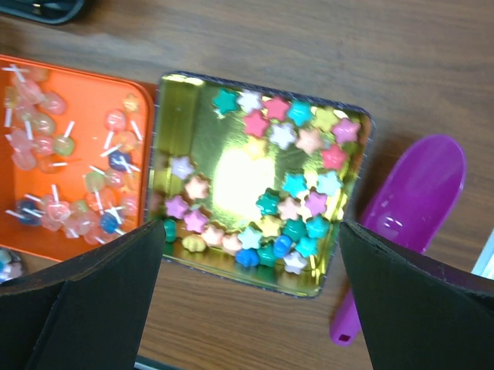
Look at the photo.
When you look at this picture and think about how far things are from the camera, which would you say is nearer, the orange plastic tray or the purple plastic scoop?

purple plastic scoop

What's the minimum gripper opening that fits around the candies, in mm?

21

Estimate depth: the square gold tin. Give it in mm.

300

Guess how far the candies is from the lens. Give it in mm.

284

